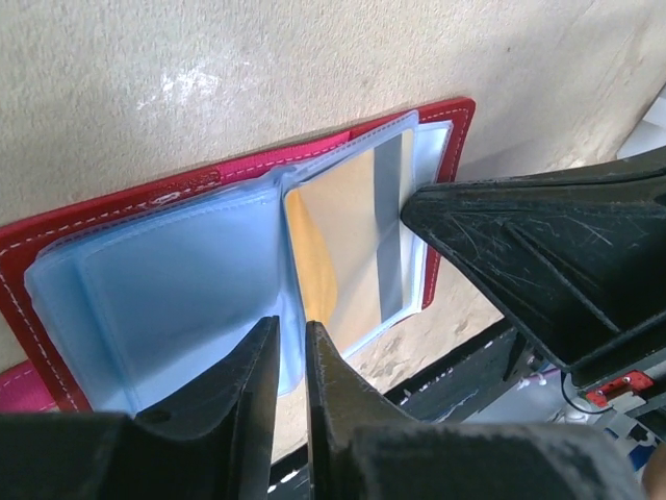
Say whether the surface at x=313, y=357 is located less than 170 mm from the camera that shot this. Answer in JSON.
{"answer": true}
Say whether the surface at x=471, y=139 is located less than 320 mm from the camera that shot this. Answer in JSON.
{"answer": true}
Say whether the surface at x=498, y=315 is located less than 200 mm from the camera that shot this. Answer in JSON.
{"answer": false}
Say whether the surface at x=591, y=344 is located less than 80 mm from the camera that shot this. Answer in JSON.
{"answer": false}
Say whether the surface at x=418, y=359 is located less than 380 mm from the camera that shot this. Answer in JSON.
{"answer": true}
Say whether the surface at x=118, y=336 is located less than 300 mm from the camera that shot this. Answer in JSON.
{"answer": true}
